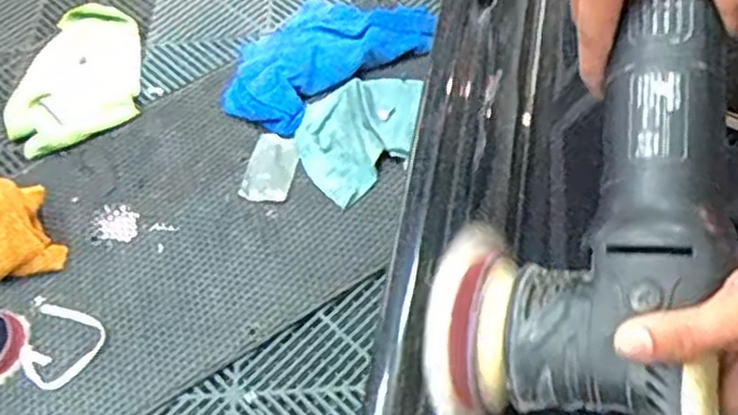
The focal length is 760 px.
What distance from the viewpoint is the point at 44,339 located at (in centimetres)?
94.8

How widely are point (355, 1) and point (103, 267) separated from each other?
0.553m

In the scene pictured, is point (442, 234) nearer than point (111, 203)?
Yes

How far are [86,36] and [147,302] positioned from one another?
464mm

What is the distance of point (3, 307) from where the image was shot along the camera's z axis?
97.2 centimetres

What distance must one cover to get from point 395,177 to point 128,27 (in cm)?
50.8

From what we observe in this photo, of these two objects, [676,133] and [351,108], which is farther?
[351,108]

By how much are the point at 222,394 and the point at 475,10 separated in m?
0.567

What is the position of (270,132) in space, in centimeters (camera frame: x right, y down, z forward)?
(-13.8, -10.6, 108.8)

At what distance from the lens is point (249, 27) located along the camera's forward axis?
1191 mm

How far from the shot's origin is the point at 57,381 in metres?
0.924

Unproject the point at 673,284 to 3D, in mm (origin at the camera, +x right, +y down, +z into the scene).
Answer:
(141, 36, 347)

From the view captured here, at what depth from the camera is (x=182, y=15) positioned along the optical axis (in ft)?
3.992

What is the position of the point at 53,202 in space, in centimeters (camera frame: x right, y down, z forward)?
(-41.6, -0.7, 104.1)

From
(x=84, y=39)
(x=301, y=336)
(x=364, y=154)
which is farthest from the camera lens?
(x=84, y=39)

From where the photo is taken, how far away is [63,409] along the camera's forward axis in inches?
35.83

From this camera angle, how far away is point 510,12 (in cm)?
57.0

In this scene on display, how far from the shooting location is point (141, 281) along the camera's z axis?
3.247ft

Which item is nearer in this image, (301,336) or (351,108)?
(301,336)

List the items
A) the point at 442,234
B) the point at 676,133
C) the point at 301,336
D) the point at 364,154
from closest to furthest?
the point at 676,133 → the point at 442,234 → the point at 301,336 → the point at 364,154

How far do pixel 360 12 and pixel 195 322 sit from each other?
536mm

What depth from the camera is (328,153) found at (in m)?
1.041

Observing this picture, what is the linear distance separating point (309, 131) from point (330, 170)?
0.219 ft
